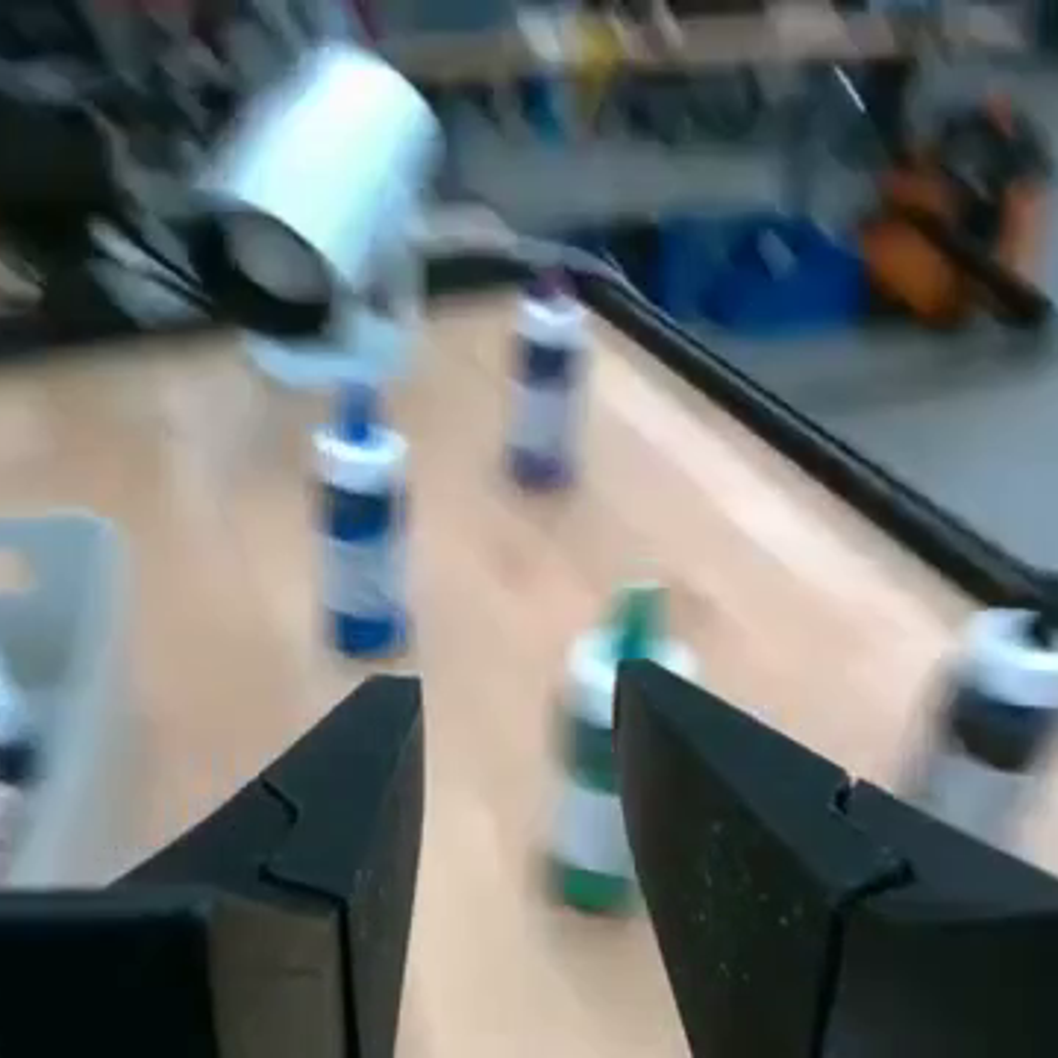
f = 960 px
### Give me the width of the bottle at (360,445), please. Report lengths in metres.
0.030 m

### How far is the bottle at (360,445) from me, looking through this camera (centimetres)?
33.6 cm

